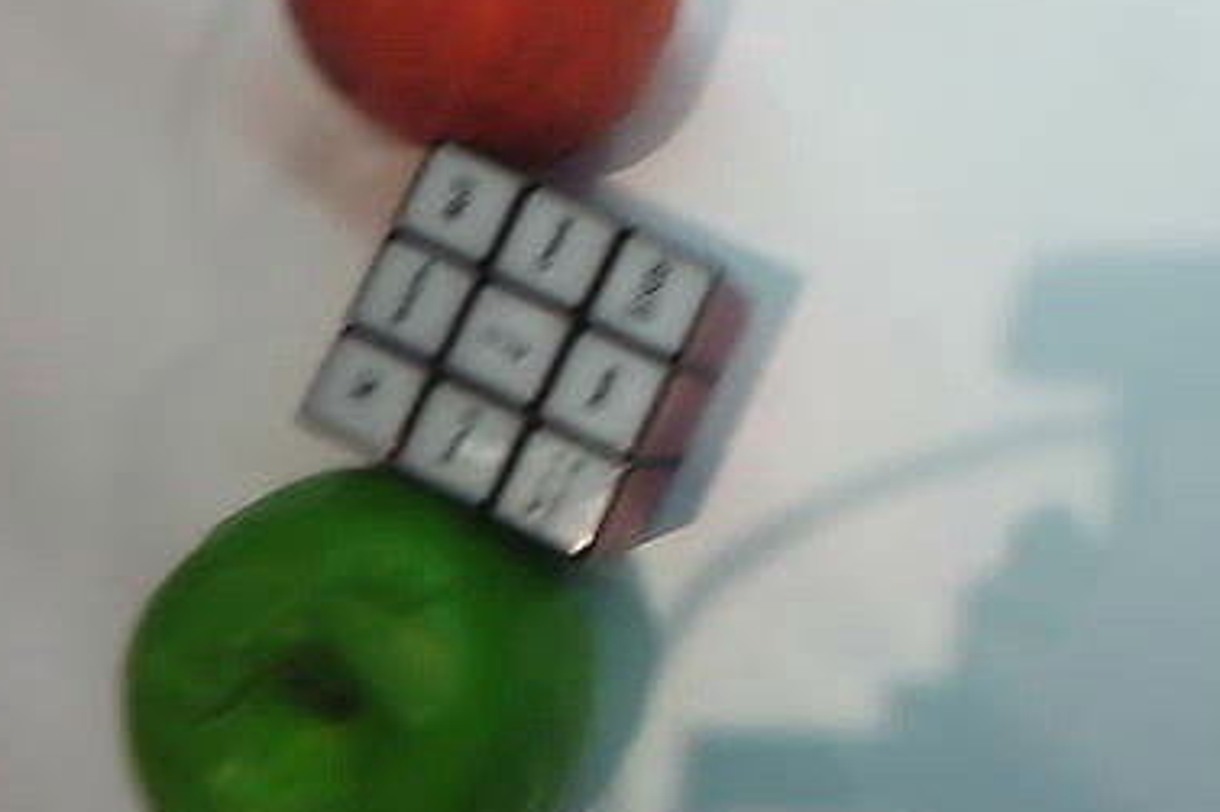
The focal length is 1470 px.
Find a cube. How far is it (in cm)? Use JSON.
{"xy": [529, 351], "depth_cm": 25.2}
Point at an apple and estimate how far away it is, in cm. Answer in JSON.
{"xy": [357, 680], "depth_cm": 23.9}
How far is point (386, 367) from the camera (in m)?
0.254
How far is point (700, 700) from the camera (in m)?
0.301
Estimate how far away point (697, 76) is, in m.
0.313
